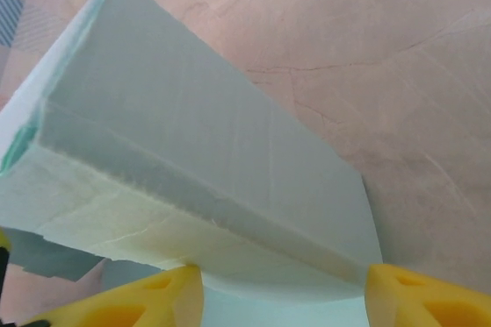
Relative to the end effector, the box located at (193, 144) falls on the left.
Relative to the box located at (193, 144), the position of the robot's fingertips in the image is lower.
